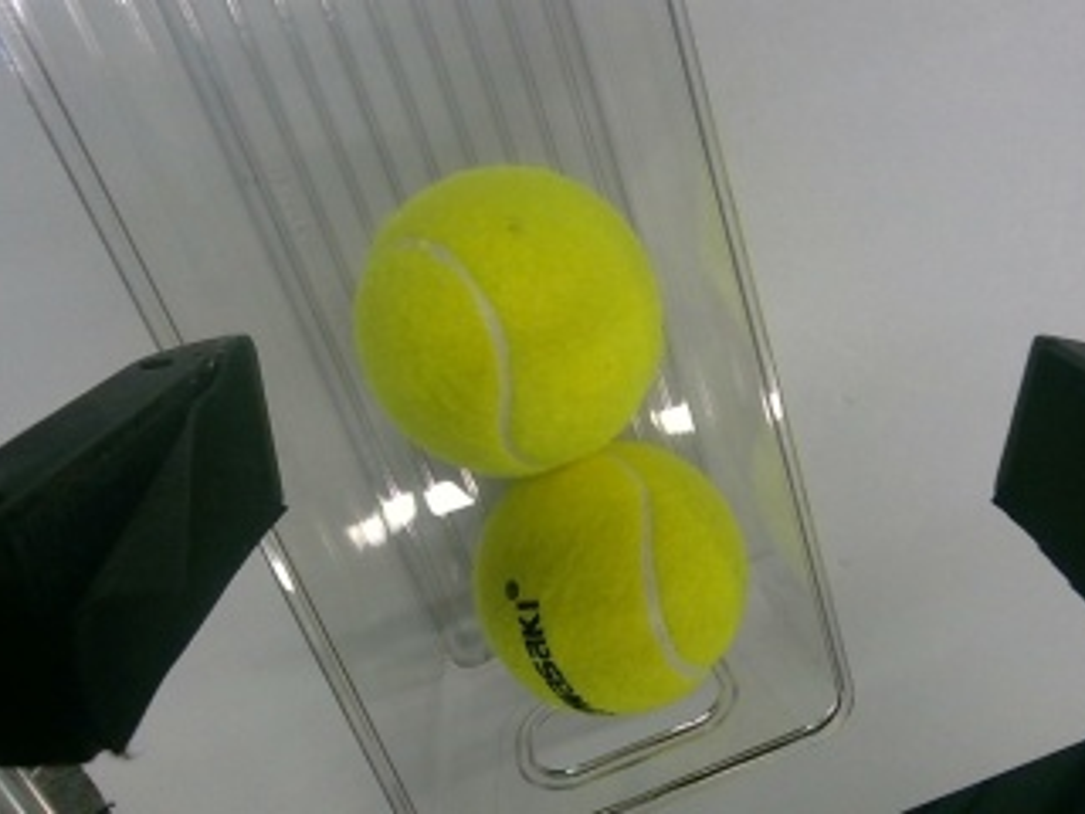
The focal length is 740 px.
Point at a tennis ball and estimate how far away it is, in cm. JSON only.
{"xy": [510, 303], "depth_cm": 13.5}
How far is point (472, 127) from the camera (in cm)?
18.4
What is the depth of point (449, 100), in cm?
18.1
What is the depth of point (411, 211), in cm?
14.1
